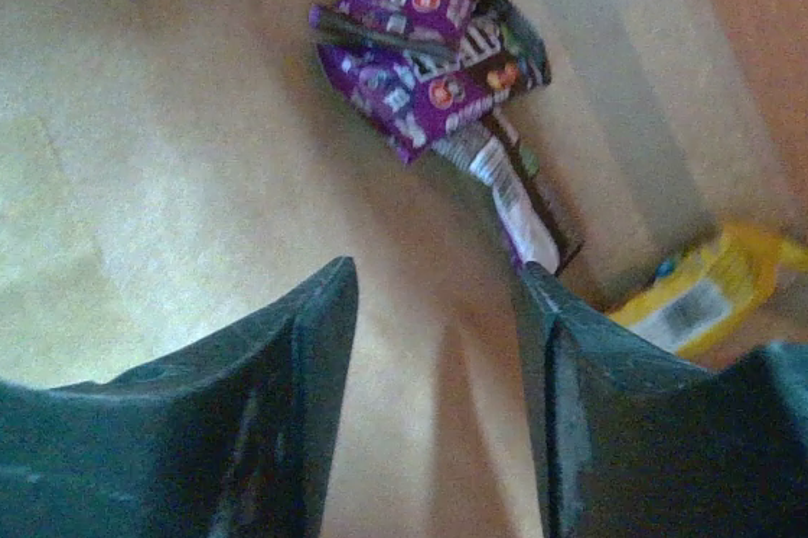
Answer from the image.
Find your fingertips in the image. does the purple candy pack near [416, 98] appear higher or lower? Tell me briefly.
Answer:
The purple candy pack near [416, 98] is higher in the image.
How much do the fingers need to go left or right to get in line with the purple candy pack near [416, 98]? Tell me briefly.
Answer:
Roughly 1.4 cm to the left.
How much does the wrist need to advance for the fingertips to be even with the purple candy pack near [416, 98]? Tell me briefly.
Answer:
9.9 cm from the fingertips.
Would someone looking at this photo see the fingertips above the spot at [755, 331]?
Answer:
Yes.
